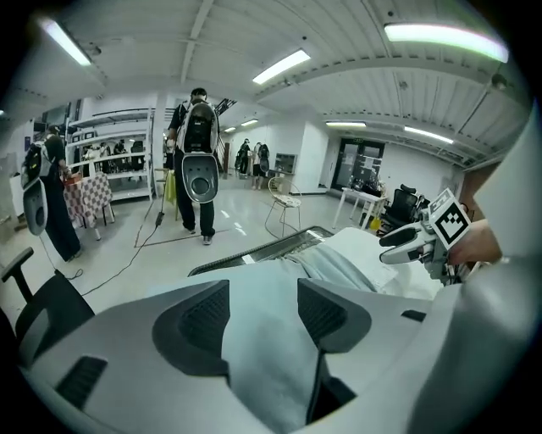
Question: From the camera, how far is the spot at pixel (367, 128), in meters? Roughly is fine.
Answer: 3.0

Question: Depth reading at the spot at pixel (342, 118), in meters? Roughly is fine.
Answer: 3.0

Question: How far away from the viewer does the spot at pixel (279, 185) sit, in meters? Roughly is fine.
Answer: 4.1

Question: Of the spot at pixel (266, 116) and the spot at pixel (154, 200), which one is farther from the camera?
Answer: spot at pixel (266, 116)

Question: Tell me the distance between the camera and the spot at pixel (279, 198). (Unit: meters) Roughly is fine.
Answer: 1.6

Question: the depth at the spot at pixel (319, 122), in meters? Roughly is fine.
Answer: 3.5

